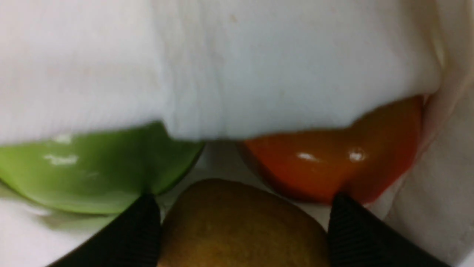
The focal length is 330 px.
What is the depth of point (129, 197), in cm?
10.9
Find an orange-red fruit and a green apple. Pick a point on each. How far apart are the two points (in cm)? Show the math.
Orange-red fruit: pixel (333, 159), depth ≈ 10.7 cm
Green apple: pixel (92, 174), depth ≈ 10.3 cm
Gap in the image plane ≈ 7.5 cm
Depth gap = 10.7 - 10.3 = 0.4 cm
Total distance = √(gap in the image plane² + depth gap²) = √(7.5² + 0.4²) = 7.5 cm
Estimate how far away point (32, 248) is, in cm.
11.1
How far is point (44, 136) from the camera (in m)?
0.096
